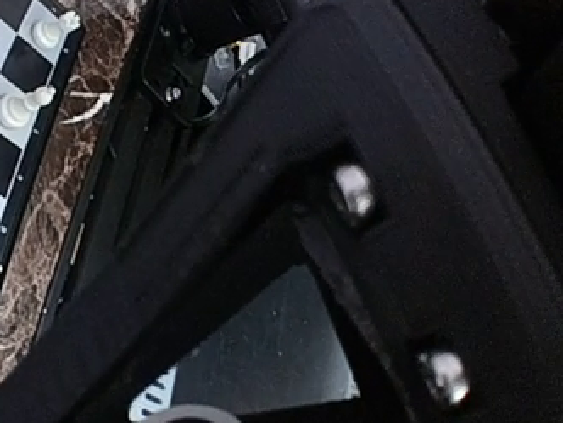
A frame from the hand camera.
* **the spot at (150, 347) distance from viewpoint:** 6.9 cm
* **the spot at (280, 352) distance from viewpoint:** 54.4 cm
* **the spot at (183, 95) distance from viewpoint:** 46.0 cm
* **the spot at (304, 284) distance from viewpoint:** 61.4 cm
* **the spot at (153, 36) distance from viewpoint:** 43.6 cm
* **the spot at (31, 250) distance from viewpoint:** 30.7 cm
